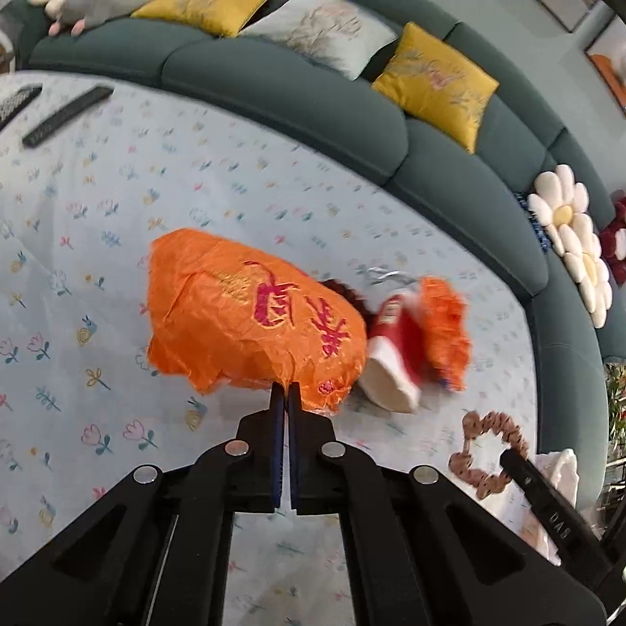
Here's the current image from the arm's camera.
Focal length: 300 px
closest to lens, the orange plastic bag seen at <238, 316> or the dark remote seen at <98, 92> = the orange plastic bag
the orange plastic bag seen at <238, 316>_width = 6.3 cm
